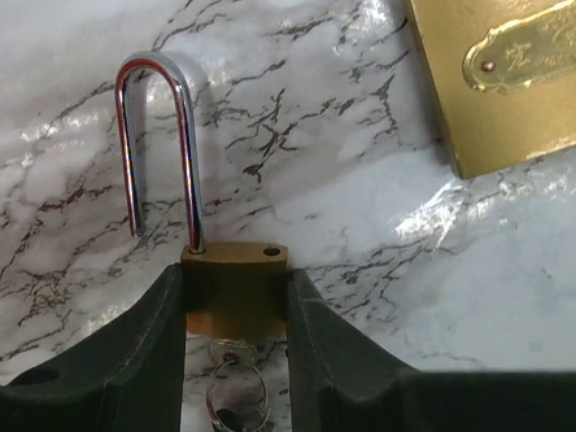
Who is nearer to the camera, the surface at 480,24 or the surface at 135,148? Answer: surface at 480,24
Pick the nearer of the surface at 208,384 and the surface at 409,426. Answer: surface at 409,426
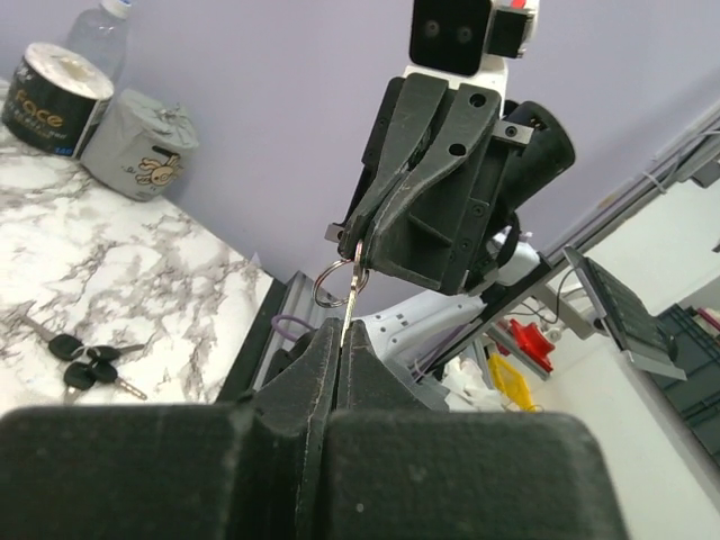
Who is nearer to the camera, the surface at 617,197 or the surface at 32,332? Answer: surface at 32,332
Pick the nearer of the surface at 460,129 and the surface at 689,68. Answer: surface at 460,129
